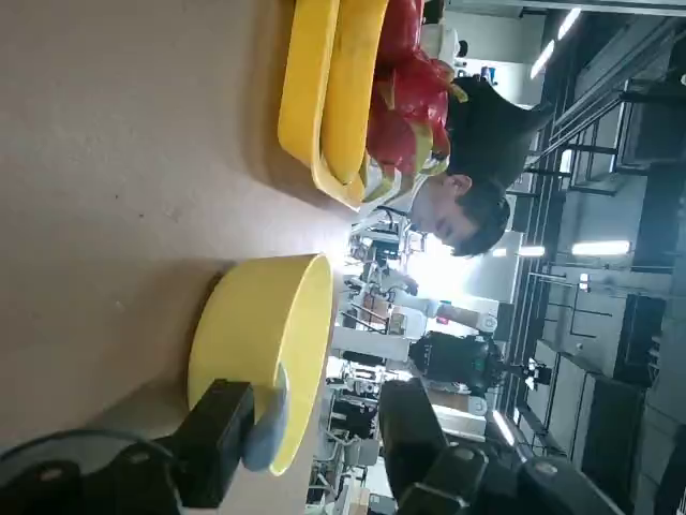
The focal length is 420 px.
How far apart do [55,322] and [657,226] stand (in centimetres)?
616.0

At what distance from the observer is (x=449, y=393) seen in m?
2.154

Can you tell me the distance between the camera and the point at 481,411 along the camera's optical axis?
2.100m

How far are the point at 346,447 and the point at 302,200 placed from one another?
217.86 inches

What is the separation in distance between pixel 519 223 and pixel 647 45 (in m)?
2.884

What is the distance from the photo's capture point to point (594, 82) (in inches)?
241.20

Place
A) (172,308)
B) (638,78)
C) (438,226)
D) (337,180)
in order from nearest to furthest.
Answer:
1. (172,308)
2. (337,180)
3. (438,226)
4. (638,78)

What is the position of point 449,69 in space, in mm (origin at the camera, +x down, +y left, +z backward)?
(-187, -100, -401)

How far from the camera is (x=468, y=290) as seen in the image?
6982 mm

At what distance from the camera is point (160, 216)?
6.17 inches

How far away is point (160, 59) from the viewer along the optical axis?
0.142 m

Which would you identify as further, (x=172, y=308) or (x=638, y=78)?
(x=638, y=78)

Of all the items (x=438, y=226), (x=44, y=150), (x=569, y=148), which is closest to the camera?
(x=44, y=150)

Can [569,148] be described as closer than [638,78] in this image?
No

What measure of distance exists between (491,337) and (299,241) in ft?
6.422

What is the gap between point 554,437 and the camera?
6070 millimetres

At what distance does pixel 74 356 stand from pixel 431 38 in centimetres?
526.6

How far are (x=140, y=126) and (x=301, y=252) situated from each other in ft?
0.785

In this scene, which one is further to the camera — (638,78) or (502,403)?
(502,403)

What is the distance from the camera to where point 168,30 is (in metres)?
0.144

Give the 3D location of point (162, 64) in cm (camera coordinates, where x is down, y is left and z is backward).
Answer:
(-6.9, 6.4, -14.4)

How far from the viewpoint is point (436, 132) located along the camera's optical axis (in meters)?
0.377

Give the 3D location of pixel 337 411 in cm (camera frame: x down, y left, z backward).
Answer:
(220.4, 13.5, -610.1)
